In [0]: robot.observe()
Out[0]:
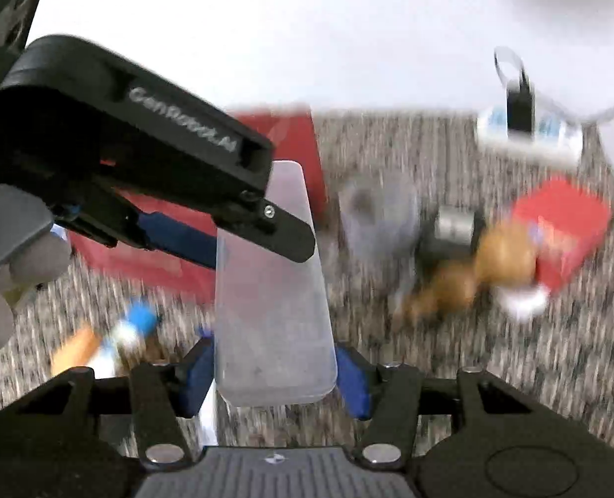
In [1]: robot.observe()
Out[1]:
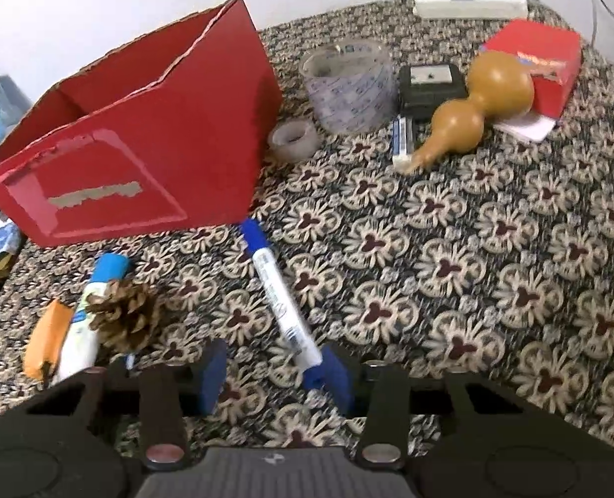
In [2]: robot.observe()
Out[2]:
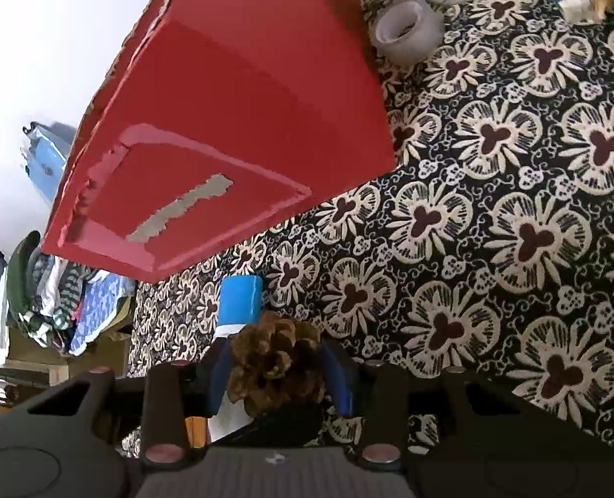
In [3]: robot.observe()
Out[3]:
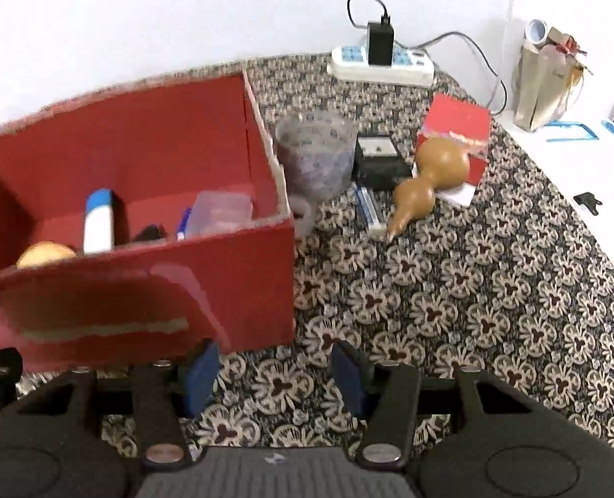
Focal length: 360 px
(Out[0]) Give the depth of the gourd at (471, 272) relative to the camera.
11.4 in

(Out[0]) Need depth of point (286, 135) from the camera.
13.6 in

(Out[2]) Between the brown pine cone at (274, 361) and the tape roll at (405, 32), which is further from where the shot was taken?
the tape roll

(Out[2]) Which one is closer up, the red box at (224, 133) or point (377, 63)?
the red box at (224, 133)

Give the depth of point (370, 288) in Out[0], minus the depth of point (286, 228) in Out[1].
3.2 in

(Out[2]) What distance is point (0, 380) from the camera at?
109.6 in

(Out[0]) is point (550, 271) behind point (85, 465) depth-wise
yes

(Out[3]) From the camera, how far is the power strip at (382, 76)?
20.7 in

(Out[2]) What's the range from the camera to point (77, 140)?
13.0 in

